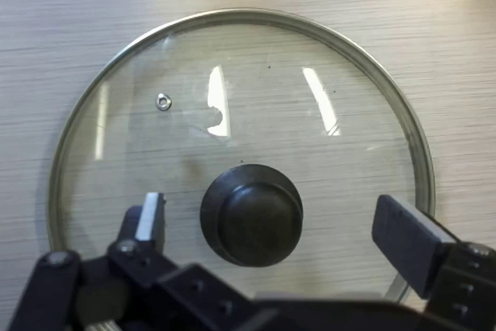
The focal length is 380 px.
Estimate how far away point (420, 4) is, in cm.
25.2
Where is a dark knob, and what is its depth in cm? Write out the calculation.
Pixel: (251, 203)
Endpoints: (200, 215), (302, 215)
Size in pixels = 302 - 200 = 102 px
Physical size ≈ 6.0 cm
Distance from the camera = focal length × physical size / size in pixels = 380 × 6.0 / 102 = 22.4 cm
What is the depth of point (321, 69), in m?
0.25
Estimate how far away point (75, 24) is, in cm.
24.5
